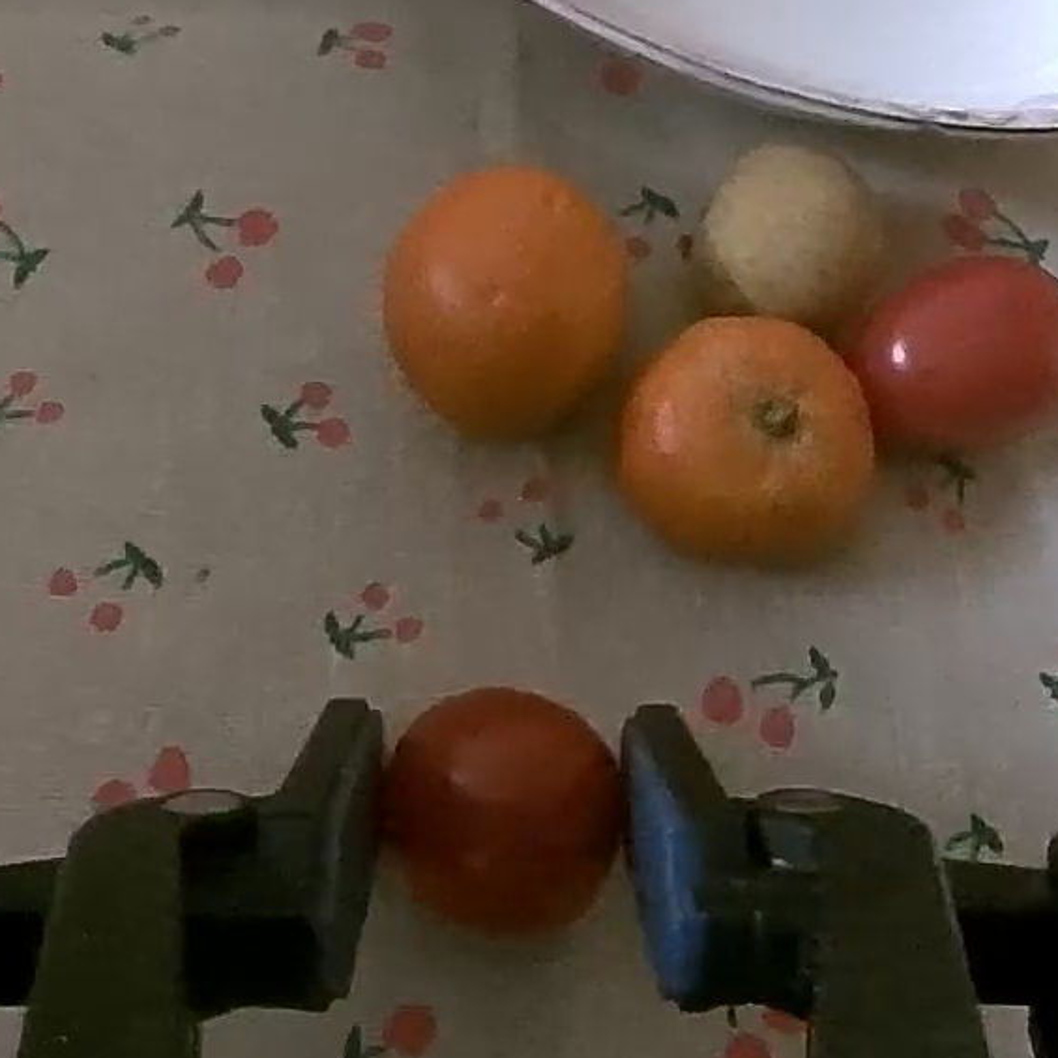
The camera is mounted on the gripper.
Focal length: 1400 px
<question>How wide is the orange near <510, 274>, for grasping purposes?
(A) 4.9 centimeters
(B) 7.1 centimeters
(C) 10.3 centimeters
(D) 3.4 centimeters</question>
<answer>D</answer>
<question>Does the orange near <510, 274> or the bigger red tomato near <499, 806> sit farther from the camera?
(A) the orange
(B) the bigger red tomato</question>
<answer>A</answer>
